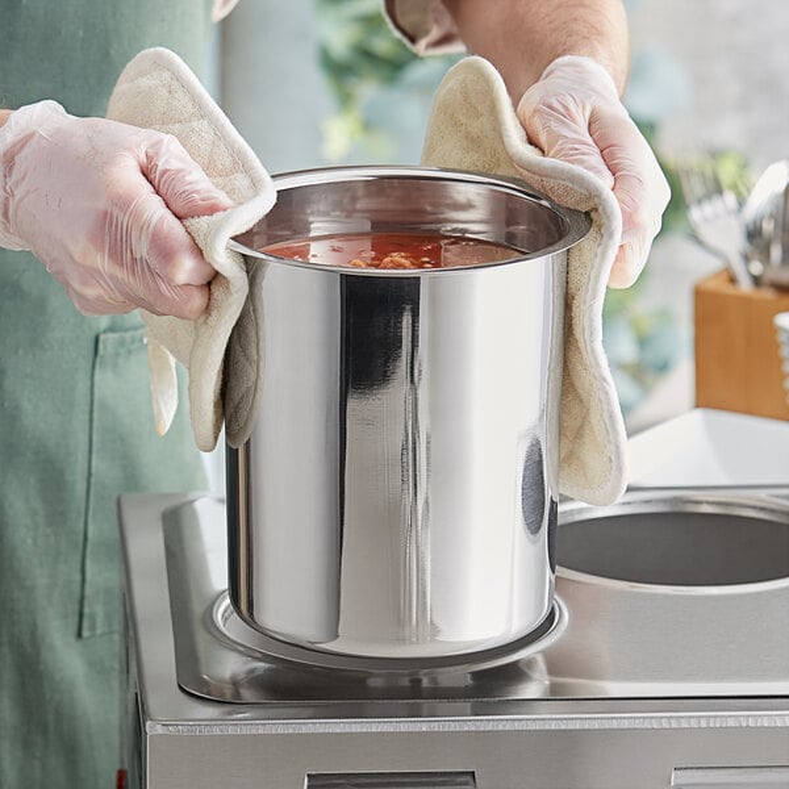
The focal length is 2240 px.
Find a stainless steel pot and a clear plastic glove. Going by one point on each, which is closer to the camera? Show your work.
Stainless steel pot: pixel (400, 420), depth: about 97.0 cm
Clear plastic glove: pixel (601, 150), depth: about 114.3 cm
Depths: 97.0 < 114.3
Answer: stainless steel pot
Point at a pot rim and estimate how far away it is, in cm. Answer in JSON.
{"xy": [418, 172], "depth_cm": 108.6}
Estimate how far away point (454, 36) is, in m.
1.567
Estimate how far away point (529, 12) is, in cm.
144.5
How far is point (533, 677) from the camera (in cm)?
100.9
